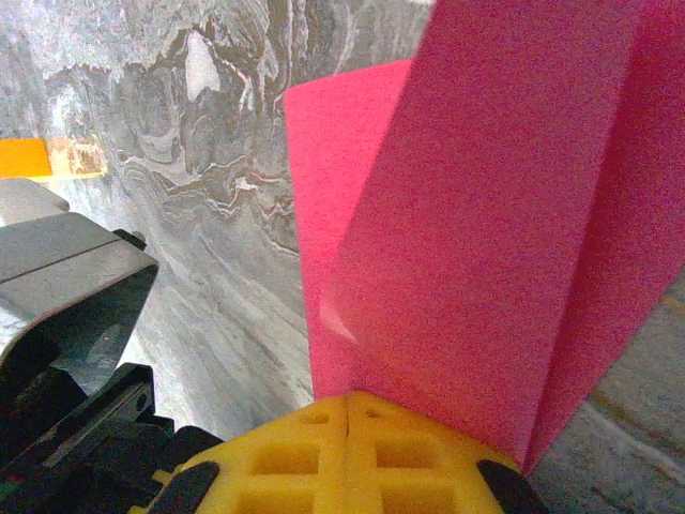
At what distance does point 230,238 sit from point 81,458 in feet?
0.231

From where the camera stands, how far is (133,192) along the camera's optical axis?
189mm

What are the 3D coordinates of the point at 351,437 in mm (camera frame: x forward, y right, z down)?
(71, 1, 31)

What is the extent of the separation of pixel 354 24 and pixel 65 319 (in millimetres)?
76

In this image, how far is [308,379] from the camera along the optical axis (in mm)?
110

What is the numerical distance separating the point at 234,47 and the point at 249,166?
1.14 inches

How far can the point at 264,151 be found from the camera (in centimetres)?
10.2

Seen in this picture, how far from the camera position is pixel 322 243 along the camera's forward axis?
8.8 cm

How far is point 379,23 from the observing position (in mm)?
69

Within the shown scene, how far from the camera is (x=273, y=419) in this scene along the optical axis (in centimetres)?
13.1

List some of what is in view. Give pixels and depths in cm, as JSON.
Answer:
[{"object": "paper", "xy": [460, 214], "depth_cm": 5.7}]

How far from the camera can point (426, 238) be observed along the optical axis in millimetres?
61

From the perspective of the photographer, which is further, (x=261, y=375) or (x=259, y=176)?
(x=261, y=375)

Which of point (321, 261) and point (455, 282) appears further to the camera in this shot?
point (321, 261)

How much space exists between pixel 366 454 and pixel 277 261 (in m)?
0.056

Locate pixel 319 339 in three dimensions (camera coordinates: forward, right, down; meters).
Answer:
(0.097, -0.006, 0.019)

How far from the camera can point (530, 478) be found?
0.066 meters

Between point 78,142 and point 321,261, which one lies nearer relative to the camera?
point 321,261
